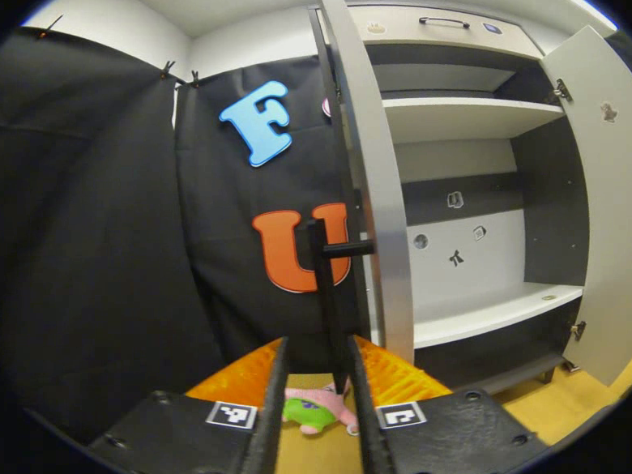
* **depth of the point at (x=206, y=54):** 105.7 cm.
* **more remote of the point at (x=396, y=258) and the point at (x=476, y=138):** The point at (x=476, y=138).
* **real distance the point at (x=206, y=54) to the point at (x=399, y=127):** 142.6 cm.
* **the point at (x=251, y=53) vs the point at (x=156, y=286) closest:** The point at (x=156, y=286).
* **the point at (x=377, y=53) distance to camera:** 34.0 cm.
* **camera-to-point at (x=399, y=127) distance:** 41.4 cm.
